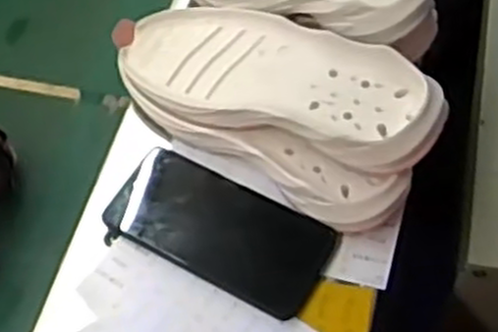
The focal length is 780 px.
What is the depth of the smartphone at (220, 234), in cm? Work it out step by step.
Opposite edges: (120, 189), (321, 280)
True size across the line of sight ≈ 16.6 cm
Size in pixels = √((321 - 120)² + (280 - 189)²) = 221 px
Depth = focal length × true size / size in pixels = 780 × 16.6 / 221 = 58.6 cm
